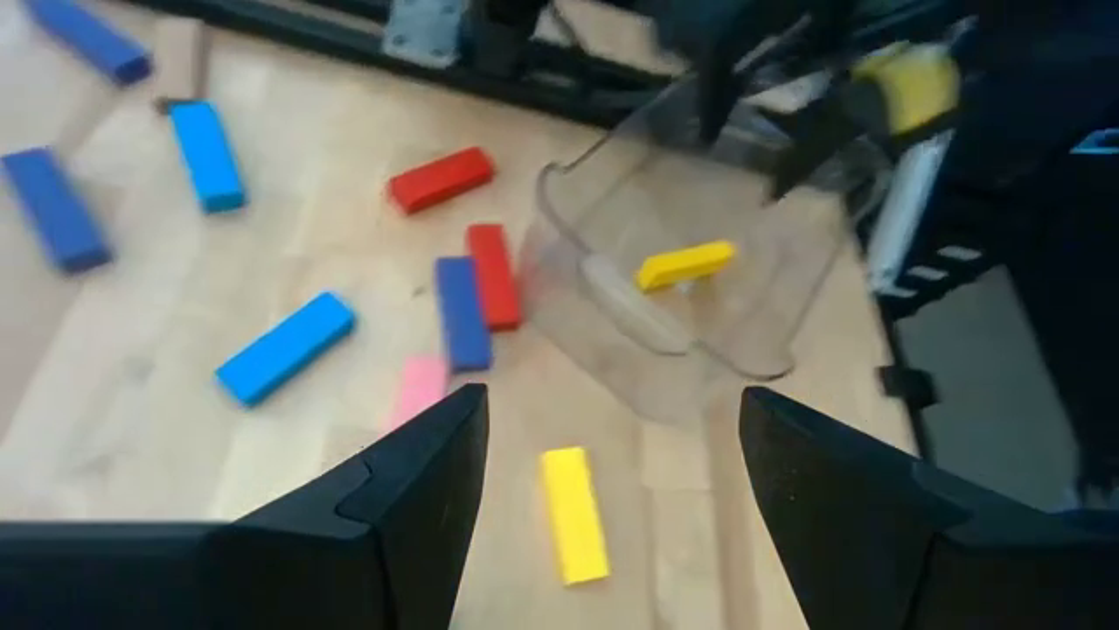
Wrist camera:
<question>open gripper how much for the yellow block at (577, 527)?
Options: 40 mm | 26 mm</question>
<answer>26 mm</answer>
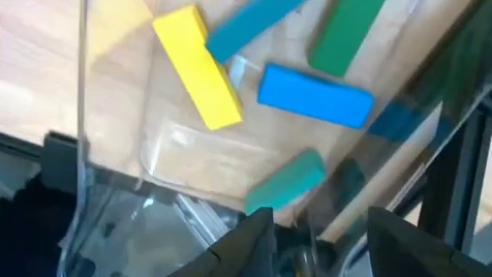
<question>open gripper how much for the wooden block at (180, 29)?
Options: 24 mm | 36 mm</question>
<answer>24 mm</answer>
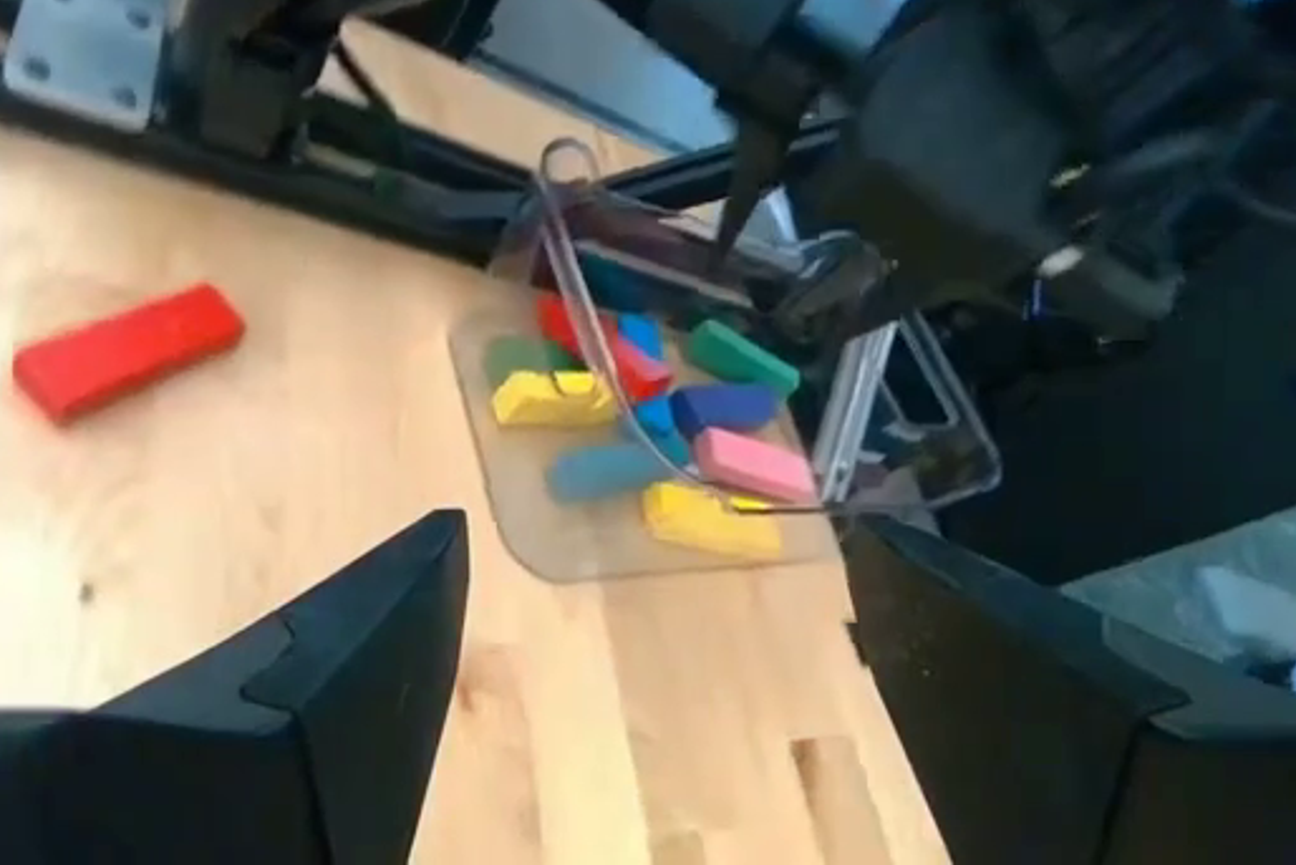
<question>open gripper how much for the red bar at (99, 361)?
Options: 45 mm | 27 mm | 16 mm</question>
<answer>27 mm</answer>
